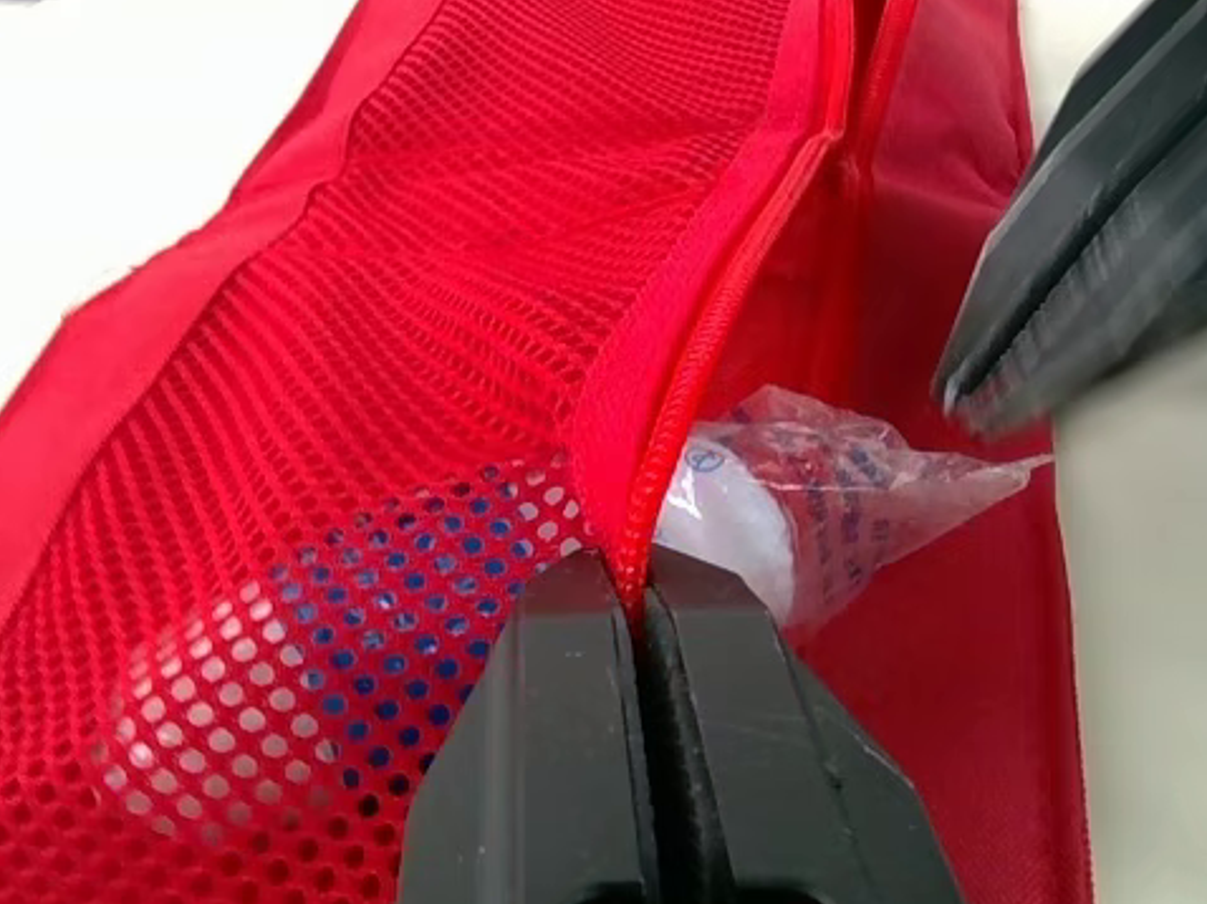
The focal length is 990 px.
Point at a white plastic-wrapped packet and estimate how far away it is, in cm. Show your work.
Position in the image: (804, 496)
Endpoints: (817, 621), (870, 418)
Apparent size = sqrt((870 - 817)**2 + (621 - 418)**2) = 210 px
Real size ~ 2.8 cm
Depth = focal length * real size / apparent size = 990 * 2.8 / 210 = 13.2 cm
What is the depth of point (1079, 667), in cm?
12.8
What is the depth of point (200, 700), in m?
0.119
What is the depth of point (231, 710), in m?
0.117
